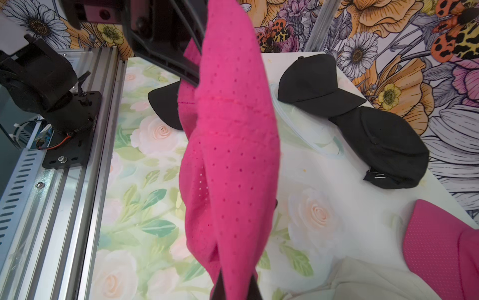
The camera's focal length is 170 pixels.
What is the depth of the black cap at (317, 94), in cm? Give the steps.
Actual size ~ 16.7 cm
Endpoints: (293, 62), (334, 116)
Size in the image = sqrt((334 - 293)**2 + (116 - 62)**2) = 68 px
Distance from the camera = focal length * actual size / size in the image = 170 * 16.7 / 68 = 41.8 cm
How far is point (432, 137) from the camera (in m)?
0.382
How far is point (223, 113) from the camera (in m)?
0.060
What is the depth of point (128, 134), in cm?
36.4
